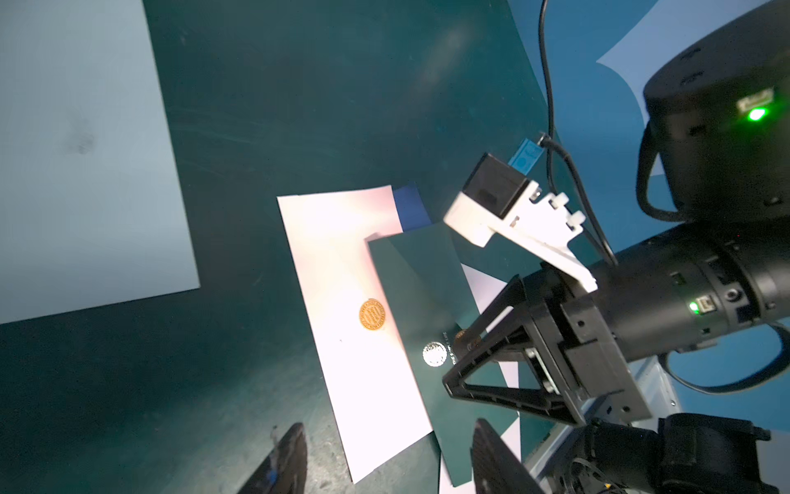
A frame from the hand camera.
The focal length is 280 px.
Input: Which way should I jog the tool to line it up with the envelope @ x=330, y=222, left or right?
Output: Left
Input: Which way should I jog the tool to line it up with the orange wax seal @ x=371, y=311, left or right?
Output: Left
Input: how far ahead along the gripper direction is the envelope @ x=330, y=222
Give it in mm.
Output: 172 mm
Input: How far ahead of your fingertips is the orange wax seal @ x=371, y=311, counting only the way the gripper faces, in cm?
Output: 14.0 cm
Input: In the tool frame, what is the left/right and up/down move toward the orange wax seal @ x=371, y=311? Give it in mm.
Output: 16 mm left, then 54 mm down
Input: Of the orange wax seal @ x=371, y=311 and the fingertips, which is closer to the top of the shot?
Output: The orange wax seal @ x=371, y=311
